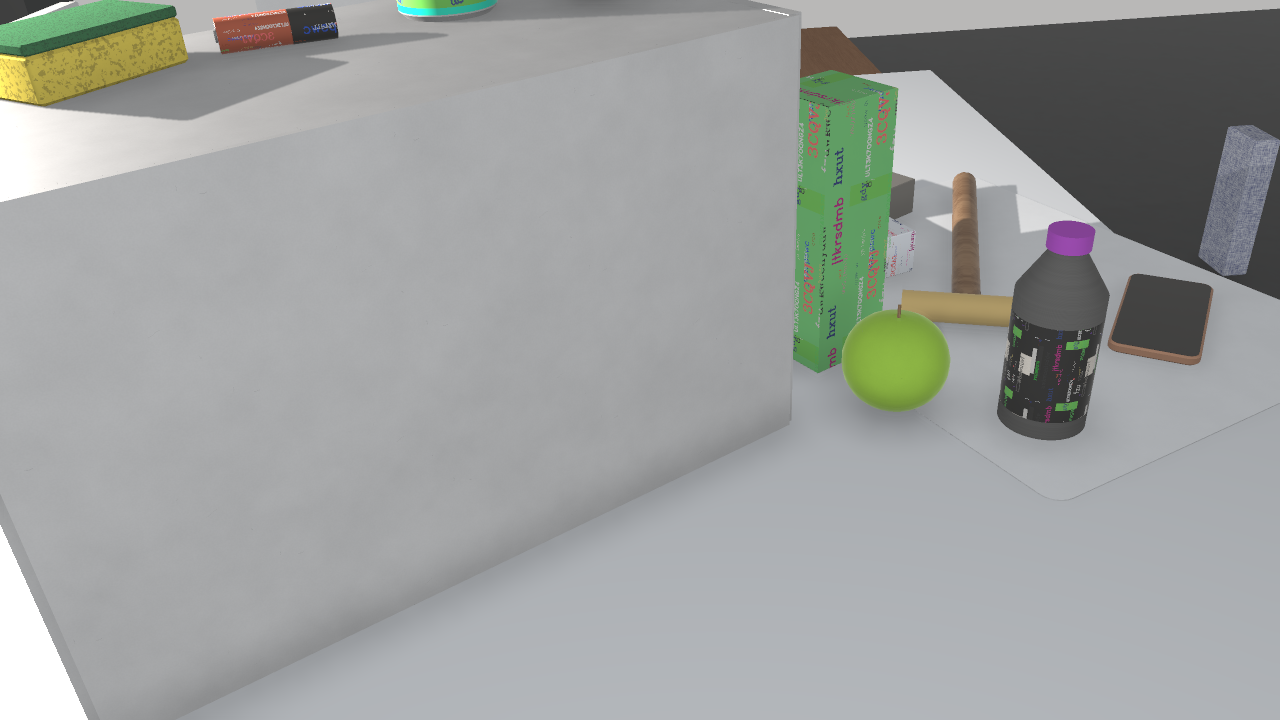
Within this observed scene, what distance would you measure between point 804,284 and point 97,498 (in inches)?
20.78

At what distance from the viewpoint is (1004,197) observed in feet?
3.830

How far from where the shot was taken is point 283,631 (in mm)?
610

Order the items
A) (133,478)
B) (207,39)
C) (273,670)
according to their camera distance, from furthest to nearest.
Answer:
(207,39) > (273,670) > (133,478)

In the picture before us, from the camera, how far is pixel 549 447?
2.215 feet

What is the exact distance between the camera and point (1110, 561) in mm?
662

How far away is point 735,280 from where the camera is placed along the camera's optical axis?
0.715 meters

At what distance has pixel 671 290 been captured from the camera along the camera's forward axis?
0.684 meters

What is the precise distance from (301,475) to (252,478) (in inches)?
1.04

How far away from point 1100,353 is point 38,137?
2.511ft

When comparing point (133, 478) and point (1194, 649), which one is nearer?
point (133, 478)

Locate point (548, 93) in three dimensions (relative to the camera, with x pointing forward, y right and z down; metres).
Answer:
(0.575, -0.049, -0.144)

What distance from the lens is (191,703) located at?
23.33 inches

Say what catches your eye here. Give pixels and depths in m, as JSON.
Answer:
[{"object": "phone", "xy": [1162, 319], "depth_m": 0.901}, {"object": "sponge", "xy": [86, 49], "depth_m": 0.575}]

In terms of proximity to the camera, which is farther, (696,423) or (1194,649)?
(696,423)

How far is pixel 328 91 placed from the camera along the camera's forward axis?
562 mm

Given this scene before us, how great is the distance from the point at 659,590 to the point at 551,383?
144 millimetres

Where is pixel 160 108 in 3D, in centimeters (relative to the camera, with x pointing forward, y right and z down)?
(55.0, -24.7, -13.0)
